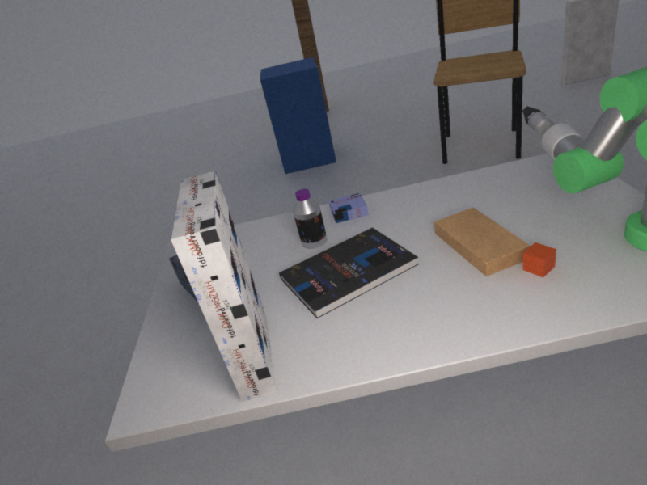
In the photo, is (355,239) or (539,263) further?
(355,239)

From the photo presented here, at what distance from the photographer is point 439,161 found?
2.714 meters

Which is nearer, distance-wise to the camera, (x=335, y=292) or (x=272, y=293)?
(x=335, y=292)

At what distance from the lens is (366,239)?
99.4cm

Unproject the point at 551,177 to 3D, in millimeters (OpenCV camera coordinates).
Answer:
(516, -148, 1089)

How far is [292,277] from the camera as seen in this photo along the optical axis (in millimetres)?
934

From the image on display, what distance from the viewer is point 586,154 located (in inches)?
32.00

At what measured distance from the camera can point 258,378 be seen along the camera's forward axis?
0.703m

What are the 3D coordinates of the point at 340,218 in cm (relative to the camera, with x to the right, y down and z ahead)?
(4.0, -5.5, 110.4)

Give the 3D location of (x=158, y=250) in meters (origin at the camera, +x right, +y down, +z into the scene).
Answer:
(-0.855, 0.040, 2.496)

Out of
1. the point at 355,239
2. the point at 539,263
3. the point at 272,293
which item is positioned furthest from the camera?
the point at 355,239

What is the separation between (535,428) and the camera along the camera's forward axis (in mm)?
1268

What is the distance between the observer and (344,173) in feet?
9.284

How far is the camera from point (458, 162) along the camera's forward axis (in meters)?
2.659

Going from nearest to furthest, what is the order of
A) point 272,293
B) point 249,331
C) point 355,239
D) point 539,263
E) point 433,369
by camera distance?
point 249,331 → point 433,369 → point 539,263 → point 272,293 → point 355,239

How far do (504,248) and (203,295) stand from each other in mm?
537

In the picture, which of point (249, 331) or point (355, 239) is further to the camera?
point (355, 239)

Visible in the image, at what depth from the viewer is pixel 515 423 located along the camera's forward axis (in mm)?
1291

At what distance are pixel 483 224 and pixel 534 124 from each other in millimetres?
218

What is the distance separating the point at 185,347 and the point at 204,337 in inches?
1.43

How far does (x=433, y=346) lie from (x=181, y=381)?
408mm

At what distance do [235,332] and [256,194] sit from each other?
2.231 metres

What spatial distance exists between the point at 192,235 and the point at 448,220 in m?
0.573
